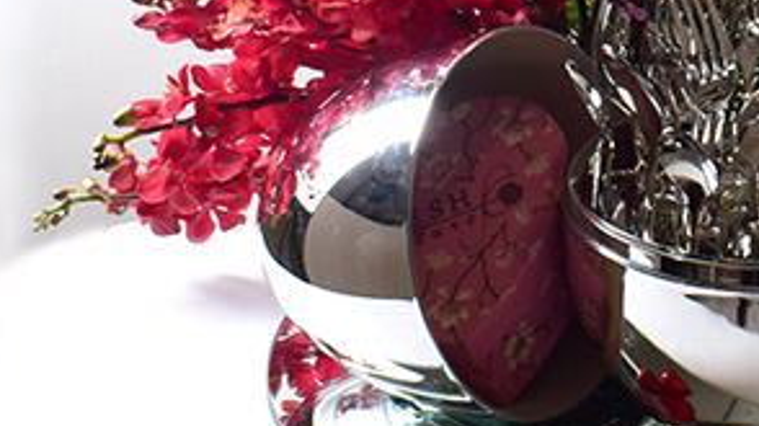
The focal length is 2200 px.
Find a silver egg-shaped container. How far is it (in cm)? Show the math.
Location: (380, 228)
Edge pixels: (385, 388), (437, 58)
Size in pixels = sqrt((437 - 385)**2 + (388 - 58)**2) = 334 px
Real size ~ 18.7 cm
Distance from the camera = focal length * real size / size in pixels = 2200 * 18.7 / 334 = 123.2 cm
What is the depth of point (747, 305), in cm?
114.5
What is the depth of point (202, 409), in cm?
130.4
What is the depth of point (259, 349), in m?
1.374
